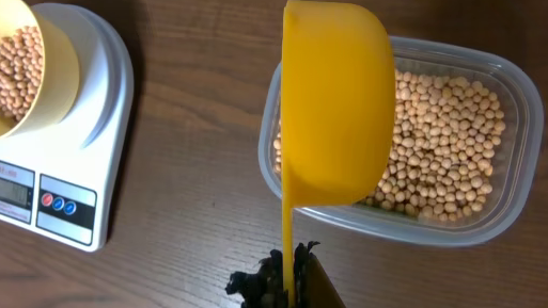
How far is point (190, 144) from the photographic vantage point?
31.8 centimetres

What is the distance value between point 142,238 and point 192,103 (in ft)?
0.446

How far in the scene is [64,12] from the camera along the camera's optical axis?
0.307 meters

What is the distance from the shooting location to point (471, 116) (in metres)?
0.220

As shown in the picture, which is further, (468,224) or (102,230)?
(102,230)

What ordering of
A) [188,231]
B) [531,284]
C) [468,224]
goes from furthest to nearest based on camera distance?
[188,231] > [531,284] > [468,224]

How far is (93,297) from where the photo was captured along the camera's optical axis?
1.120 ft

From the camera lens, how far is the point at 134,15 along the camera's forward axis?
13.23 inches

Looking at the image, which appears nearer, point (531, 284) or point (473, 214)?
point (473, 214)

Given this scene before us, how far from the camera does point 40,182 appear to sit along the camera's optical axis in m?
0.334

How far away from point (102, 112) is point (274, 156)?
17.0 cm

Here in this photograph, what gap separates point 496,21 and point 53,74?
1.107 feet

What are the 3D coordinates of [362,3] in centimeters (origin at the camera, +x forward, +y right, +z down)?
(28.2, 7.2, -12.3)

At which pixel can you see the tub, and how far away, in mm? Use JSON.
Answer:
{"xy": [523, 129], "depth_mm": 191}

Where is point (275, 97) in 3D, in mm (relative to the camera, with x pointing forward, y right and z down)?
(227, 1, -37)

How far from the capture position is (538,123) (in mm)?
187

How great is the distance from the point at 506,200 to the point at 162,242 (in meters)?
0.275

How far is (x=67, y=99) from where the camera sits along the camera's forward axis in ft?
0.949

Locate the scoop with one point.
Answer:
(337, 103)
